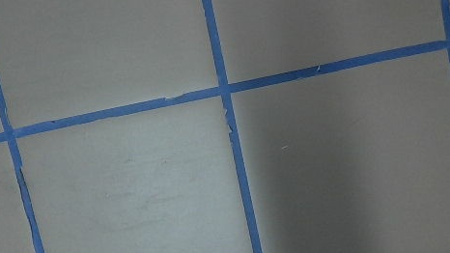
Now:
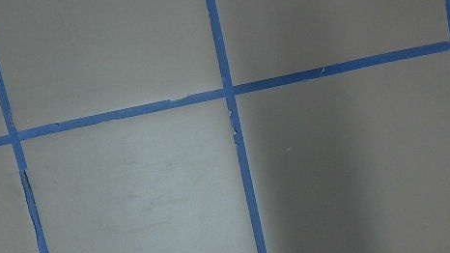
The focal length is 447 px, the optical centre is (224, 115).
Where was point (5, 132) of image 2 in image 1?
[0, 130]
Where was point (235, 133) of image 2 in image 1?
[230, 131]
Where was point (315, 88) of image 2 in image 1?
[310, 86]
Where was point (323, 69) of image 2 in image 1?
[318, 67]
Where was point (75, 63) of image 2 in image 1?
[71, 60]
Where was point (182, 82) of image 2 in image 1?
[178, 80]
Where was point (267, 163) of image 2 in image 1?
[262, 161]
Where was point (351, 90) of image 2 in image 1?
[346, 88]
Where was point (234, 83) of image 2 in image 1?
[229, 81]
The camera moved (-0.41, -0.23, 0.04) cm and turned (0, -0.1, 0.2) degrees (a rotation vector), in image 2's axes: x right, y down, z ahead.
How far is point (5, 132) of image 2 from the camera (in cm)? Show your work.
Match in image 1: (0, 130)
Lens distortion: small
Corrected for the turn = (0, 130) rotated by (0, 0.1, -0.2) degrees = (1, 131)
Disparity in x = 1 - 5 = -4 px, too small to triangulate
Depth ~ 49.4 cm
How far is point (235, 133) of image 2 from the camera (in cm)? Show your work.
Match in image 1: (230, 131)
Lens distortion: small
Corrected for the turn = (230, 131) rotated by (0, 0.1, -0.2) degrees = (231, 131)
Disparity in x = 231 - 235 = -4 px, too small to triangulate
Depth ~ 48.6 cm
